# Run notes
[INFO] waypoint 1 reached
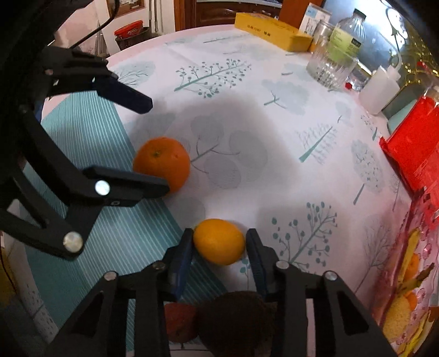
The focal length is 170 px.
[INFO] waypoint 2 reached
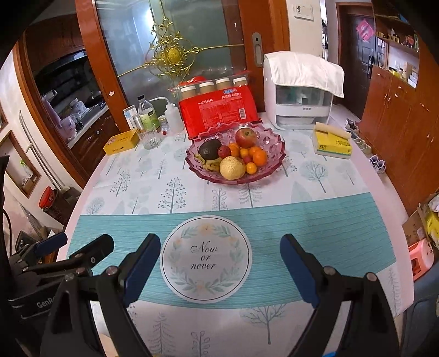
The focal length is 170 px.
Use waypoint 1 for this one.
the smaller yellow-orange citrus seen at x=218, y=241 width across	3.6cm
